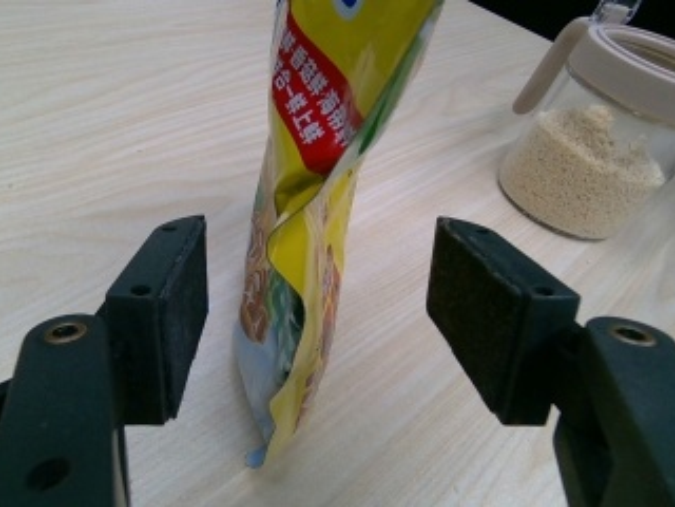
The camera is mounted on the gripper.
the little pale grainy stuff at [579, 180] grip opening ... 7.0 cm
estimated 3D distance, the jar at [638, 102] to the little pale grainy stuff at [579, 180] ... 4.5 cm
